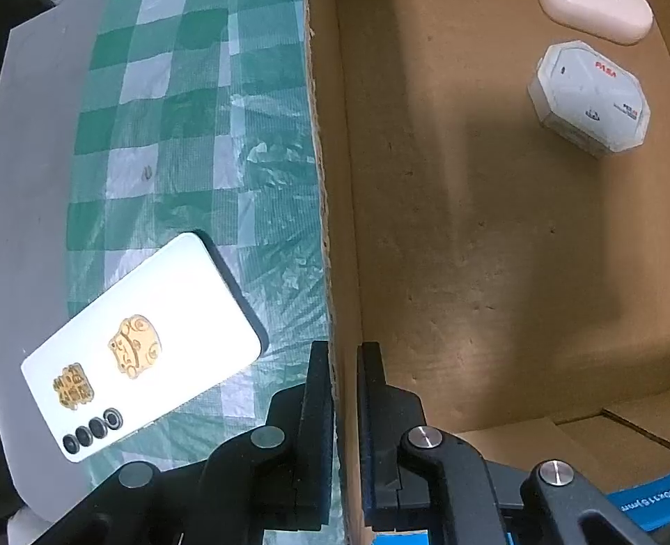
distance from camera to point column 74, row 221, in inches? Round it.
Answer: Point column 74, row 221 has a depth from the camera of 9 in.
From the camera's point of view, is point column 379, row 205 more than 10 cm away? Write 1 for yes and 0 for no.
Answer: 1
